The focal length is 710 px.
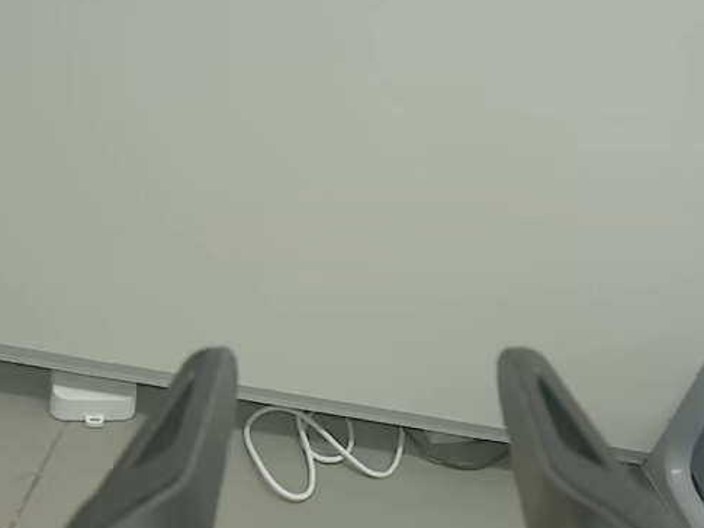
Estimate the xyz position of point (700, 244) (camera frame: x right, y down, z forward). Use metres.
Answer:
(0.380, -0.022, 0.753)

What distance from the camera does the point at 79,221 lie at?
2.338 ft

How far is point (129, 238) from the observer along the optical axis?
72.4cm

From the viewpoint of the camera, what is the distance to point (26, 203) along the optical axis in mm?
702

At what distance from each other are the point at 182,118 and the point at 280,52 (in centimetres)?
10.9

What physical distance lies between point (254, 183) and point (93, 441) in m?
0.347

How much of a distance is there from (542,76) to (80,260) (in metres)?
0.486

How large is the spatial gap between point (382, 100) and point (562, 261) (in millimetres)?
262

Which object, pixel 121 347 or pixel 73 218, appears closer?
pixel 73 218

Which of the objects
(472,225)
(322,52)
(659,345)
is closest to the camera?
(322,52)

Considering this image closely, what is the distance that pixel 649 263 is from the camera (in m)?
0.761

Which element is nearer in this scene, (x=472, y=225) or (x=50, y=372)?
(x=472, y=225)

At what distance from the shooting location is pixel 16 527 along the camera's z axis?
0.665m

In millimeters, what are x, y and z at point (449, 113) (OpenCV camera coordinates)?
(93, -142, 678)

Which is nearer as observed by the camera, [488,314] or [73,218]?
[73,218]

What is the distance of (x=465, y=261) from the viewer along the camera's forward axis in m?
0.751

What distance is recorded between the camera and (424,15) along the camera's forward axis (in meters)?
0.637

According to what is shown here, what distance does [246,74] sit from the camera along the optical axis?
656 mm

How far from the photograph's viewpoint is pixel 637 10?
641 mm

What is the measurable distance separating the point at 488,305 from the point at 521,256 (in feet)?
0.220

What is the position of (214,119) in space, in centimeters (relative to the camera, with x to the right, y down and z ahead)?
(-12.5, -13.3, 67.3)

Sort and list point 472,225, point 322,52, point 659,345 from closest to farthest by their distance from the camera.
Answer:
point 322,52 < point 472,225 < point 659,345

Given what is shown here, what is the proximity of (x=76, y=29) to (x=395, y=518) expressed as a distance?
0.591 m
